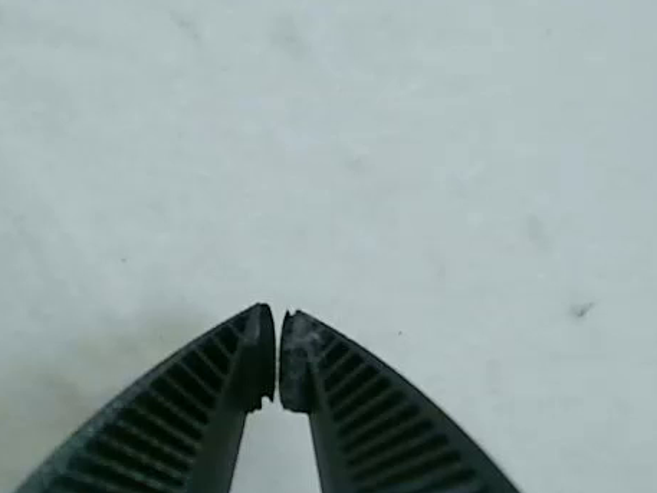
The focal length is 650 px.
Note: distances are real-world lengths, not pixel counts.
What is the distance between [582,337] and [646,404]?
0.027 meters

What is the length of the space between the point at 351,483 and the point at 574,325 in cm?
11.1

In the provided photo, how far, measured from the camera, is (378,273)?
16.5 centimetres

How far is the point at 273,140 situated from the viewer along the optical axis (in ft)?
0.520

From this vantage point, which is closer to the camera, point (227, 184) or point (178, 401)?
point (178, 401)

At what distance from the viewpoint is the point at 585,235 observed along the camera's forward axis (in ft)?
0.605

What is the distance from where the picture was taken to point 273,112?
6.26 inches

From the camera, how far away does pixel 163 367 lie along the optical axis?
112 millimetres

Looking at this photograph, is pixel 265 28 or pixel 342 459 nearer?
pixel 342 459

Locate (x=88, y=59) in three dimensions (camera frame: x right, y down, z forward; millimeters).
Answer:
(-55, -43, 147)

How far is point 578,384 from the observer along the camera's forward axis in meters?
0.182

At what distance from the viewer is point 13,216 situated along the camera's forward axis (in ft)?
0.460

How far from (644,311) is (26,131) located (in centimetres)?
16.9

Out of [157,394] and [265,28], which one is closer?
[157,394]

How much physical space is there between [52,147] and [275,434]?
83 millimetres

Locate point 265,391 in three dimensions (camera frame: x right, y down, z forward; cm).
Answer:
(-1.2, 2.8, 12.7)

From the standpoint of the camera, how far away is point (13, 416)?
137 millimetres

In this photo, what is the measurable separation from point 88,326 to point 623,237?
0.476 ft

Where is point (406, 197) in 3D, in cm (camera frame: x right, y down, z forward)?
(2.0, -1.3, 16.8)

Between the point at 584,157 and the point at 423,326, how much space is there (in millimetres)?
67

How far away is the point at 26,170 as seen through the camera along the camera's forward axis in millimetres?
142
